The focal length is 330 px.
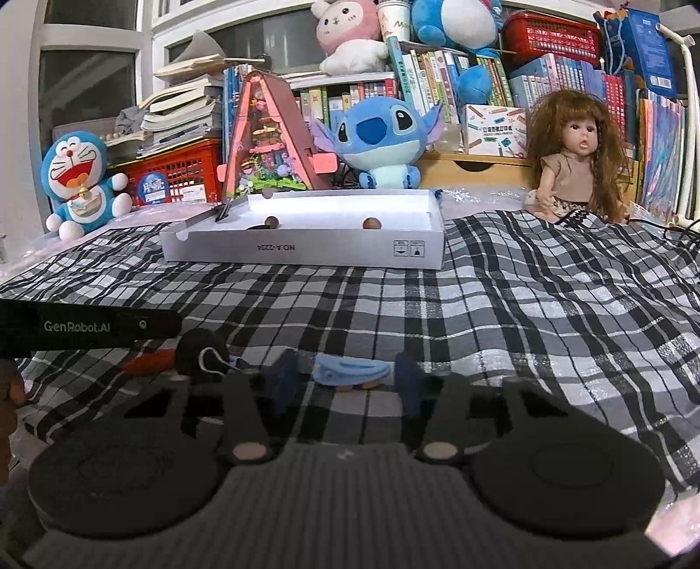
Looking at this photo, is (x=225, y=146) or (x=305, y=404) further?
(x=225, y=146)

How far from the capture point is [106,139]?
56.5 cm

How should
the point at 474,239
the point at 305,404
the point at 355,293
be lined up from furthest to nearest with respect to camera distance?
1. the point at 474,239
2. the point at 355,293
3. the point at 305,404

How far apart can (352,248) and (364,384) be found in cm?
14.4

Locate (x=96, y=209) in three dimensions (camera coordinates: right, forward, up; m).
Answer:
(-0.549, 0.550, 0.153)

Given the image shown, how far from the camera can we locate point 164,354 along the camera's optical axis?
16.5cm

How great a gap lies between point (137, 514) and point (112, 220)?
0.768 meters

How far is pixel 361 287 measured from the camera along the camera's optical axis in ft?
0.816

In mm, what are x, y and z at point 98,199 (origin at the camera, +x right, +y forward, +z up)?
(-544, 549, 174)

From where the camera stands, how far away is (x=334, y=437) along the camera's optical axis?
12.9 centimetres

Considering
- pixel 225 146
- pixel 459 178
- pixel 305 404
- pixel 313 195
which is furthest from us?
pixel 225 146

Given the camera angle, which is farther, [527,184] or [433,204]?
[527,184]

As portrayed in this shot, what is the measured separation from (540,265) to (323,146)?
391mm

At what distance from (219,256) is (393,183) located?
0.284 meters

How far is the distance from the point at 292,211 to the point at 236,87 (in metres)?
0.312

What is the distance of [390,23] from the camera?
508mm

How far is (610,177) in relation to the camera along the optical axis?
1.207 ft

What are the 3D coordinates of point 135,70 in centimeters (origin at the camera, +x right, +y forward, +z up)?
(-64.1, 68.2, 63.5)

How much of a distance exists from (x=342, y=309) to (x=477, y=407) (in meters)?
0.149

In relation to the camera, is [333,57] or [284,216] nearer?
[284,216]

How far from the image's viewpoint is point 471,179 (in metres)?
0.530

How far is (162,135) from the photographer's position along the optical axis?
1.861ft

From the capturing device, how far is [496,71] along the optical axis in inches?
19.50
